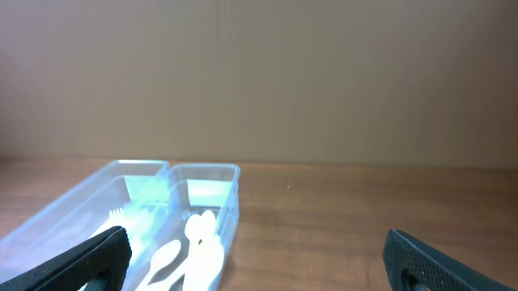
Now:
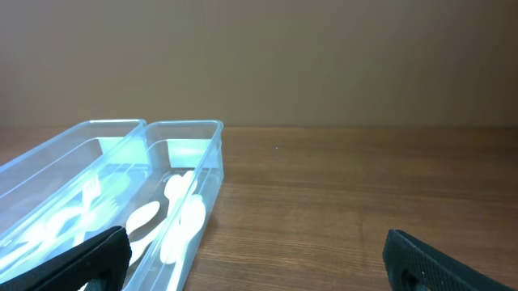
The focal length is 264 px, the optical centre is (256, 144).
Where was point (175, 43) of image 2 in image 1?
[196, 86]
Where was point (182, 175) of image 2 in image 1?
[200, 213]
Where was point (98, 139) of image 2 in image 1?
[124, 177]
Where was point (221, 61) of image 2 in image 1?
[237, 104]
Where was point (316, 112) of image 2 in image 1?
[326, 151]
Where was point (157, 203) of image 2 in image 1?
[178, 242]
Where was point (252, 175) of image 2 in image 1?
[266, 215]
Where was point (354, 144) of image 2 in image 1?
[361, 184]
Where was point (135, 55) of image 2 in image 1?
[159, 96]
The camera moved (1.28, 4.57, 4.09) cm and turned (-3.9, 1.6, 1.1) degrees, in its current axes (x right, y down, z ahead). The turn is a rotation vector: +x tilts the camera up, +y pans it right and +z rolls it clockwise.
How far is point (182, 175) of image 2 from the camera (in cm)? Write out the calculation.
In image 1: (200, 213)
Lens distortion: small
Without the rotation = (200, 213) rotated by (3.9, -1.6, -1.1) degrees = (194, 196)
Disparity in y = 196 - 175 = 21 px
Pixels from centre = 196 - 144 = 52 px
Depth = (focal length * move down - pixels from centre * move ahead) / disparity = (264 * 4.57 - 52 * 4.09) / 21 = (1206.48 - 212.68) / 21 = 993.8 / 21 = 47.3 cm
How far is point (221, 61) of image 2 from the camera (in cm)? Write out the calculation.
In image 1: (237, 104)
Lens distortion: small
Without the rotation = (237, 104) rotated by (3.9, -1.6, -1.1) degrees = (228, 86)
Disparity in y = 86 - 61 = 25 px
Pixels from centre = 86 - 144 = -58 px
Depth = (focal length * move down - pixels from centre * move ahead) / disparity = (264 * 4.57 - (-58) * 4.09) / 25 = (1206.48 - (-237.22)) / 25 = 1443.7 / 25 = 57.7 cm
